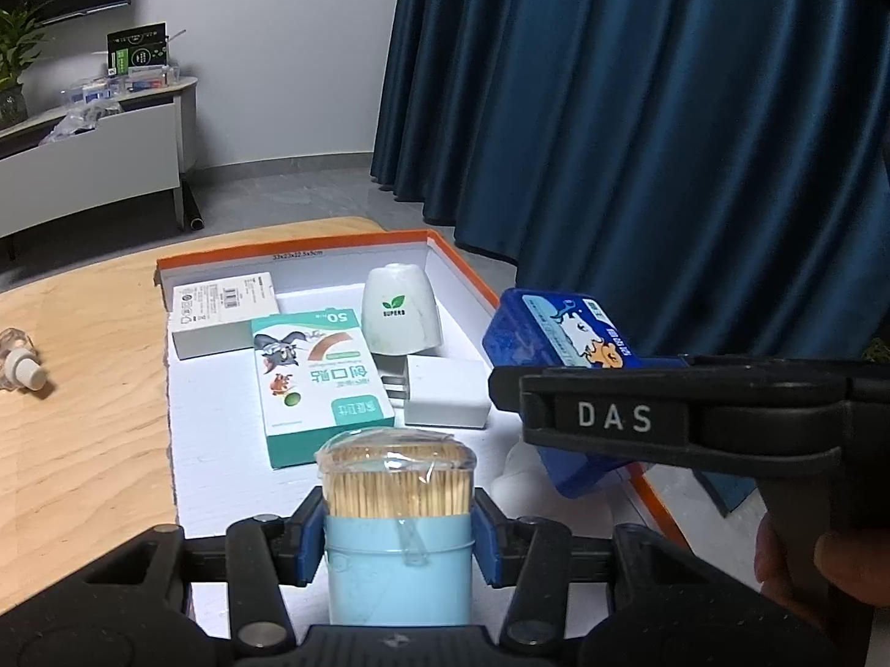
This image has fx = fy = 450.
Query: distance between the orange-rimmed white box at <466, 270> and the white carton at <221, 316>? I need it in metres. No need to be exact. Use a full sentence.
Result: A string stretched from the orange-rimmed white box at <466, 270> to the white carton at <221, 316> would measure 0.18 metres.
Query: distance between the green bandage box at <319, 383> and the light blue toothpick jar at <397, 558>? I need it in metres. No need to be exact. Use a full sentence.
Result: A string stretched from the green bandage box at <319, 383> to the light blue toothpick jar at <397, 558> would measure 0.15 metres.
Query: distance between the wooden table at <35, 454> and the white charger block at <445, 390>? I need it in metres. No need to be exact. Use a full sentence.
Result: A string stretched from the wooden table at <35, 454> to the white charger block at <445, 390> would measure 0.26 metres.
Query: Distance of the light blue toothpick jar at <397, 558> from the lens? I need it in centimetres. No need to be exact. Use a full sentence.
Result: Measured from the camera, the light blue toothpick jar at <397, 558> is 11 centimetres away.
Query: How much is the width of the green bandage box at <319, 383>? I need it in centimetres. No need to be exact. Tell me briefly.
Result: The green bandage box at <319, 383> is roughly 7 centimetres across.
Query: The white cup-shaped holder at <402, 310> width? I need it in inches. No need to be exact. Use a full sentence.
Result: A grasp on the white cup-shaped holder at <402, 310> requires a jaw opening of about 2 inches.
